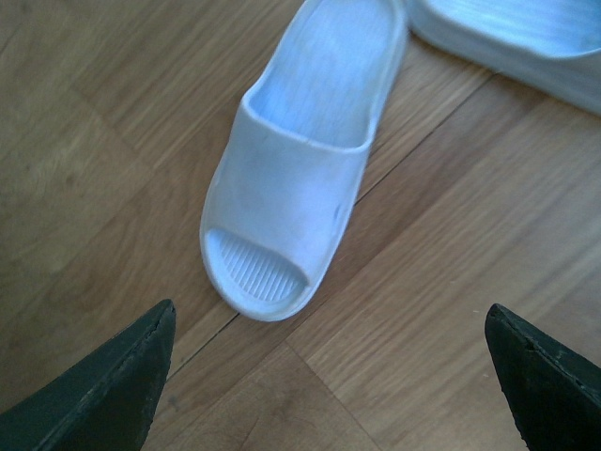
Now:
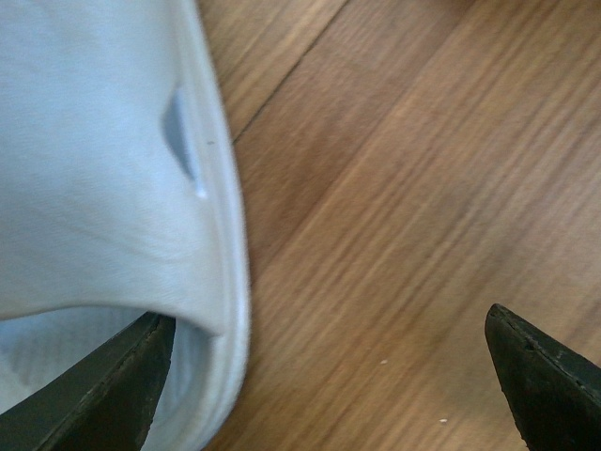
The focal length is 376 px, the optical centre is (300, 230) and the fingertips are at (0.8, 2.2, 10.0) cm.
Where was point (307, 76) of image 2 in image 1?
[435, 140]
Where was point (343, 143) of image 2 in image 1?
[448, 176]
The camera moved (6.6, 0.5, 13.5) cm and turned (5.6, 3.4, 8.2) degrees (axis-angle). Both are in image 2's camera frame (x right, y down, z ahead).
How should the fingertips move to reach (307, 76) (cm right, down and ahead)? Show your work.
Match in image 1: (435, 140)
Lens distortion: small
With the camera's turn undone = (435, 140) rotated by (-5.6, -3.4, -8.2) degrees = (397, 163)
Shift in x = 397 - 307 = 90 px
Pixels from centre = 397 - 300 = 97 px
Depth = (focal length × move right - pixels from centre × move ahead) / shift = (376 × 6.6 - 97 × 13.5) / 90 = (2481.6 - 1309.5) / 90 = 1172.1 / 90 = 13.0 cm
Right of the camera = (x - centre x) × depth / focal length = (307 - 300) × 13.0 / 376 = 0.2 cm
Down from the camera = (y - centre y) × depth / focal length = (76 - 230) × 13.0 / 376 = -5.3 cm
From the fingertips = (right, down, depth) - fingertips = (0.2, -5.3, 13.0) - (0.8, 2.2, 10.0) = (-0.6, -7.5, 3.0) cm
Between the fingers? no
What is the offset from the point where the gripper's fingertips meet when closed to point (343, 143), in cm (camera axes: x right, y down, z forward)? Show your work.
Match in image 1: (448, 176)
Lens distortion: small
With the camera's turn undone = (448, 176) rotated by (-5.6, -3.4, -8.2) degrees = (415, 195)
Shift in x = 415 - 343 = 72 px
Pixels from centre = 415 - 300 = 115 px
Depth = (focal length × move right - pixels from centre × move ahead) / shift = (376 × 6.6 - 115 × 13.5) / 72 = (2481.6 - 1552.5) / 72 = 929.1 / 72 = 12.9 cm
Right of the camera = (x - centre x) × depth / focal length = (343 - 300) × 12.9 / 376 = 1.5 cm
Down from the camera = (y - centre y) × depth / focal length = (143 - 230) × 12.9 / 376 = -3.0 cm
From the fingertips = (right, down, depth) - fingertips = (1.5, -3.0, 12.9) - (0.8, 2.2, 10.0) = (0.7, -5.2, 2.9) cm
Between the fingers? no
